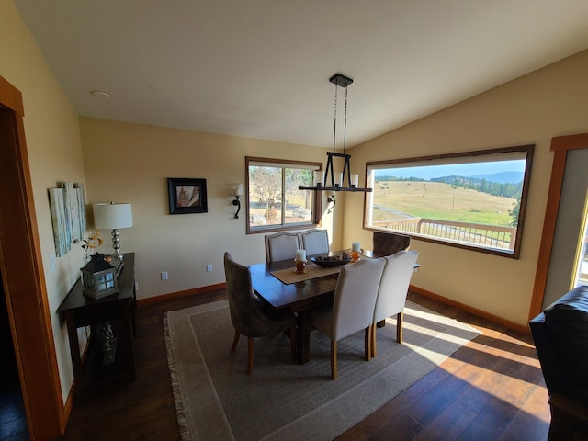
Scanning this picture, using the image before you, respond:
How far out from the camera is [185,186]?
3.32 metres

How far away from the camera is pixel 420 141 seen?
144 inches

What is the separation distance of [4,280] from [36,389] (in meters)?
0.69

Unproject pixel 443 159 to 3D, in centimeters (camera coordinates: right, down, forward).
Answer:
(207, -85, 339)

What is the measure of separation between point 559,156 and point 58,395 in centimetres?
458

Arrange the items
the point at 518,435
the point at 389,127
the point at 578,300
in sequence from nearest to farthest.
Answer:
the point at 578,300
the point at 518,435
the point at 389,127

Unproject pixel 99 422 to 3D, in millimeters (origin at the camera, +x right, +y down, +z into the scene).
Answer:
(-1309, 1358, 1646)

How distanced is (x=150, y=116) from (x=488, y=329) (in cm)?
460

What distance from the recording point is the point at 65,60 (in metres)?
1.80

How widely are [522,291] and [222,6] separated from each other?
154 inches

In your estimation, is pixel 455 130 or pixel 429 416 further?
pixel 455 130

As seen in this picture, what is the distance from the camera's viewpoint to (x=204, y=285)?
366 centimetres

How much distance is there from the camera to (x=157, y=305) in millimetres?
3225

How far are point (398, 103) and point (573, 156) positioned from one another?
1.79 metres

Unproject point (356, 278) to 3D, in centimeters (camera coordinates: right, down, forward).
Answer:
(49, 45, 189)

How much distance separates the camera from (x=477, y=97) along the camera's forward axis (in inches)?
119

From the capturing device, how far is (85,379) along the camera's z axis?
1965 mm

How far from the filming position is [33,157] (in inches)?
59.2

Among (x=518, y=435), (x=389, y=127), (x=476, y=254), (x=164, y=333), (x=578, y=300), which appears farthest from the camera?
(x=389, y=127)

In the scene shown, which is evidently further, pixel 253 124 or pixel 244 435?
pixel 253 124

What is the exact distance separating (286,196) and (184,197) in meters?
1.69

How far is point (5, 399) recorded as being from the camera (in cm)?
180

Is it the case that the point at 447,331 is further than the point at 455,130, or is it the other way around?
the point at 455,130
